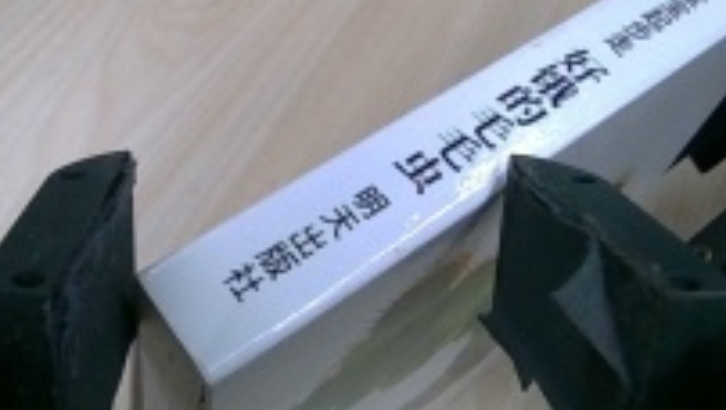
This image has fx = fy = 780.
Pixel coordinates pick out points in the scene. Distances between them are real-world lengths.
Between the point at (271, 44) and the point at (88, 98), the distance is 84 millimeters.
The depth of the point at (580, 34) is 154 millimeters.
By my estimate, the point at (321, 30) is 352 millimeters from the camera.
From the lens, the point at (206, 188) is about 299 millimeters away.
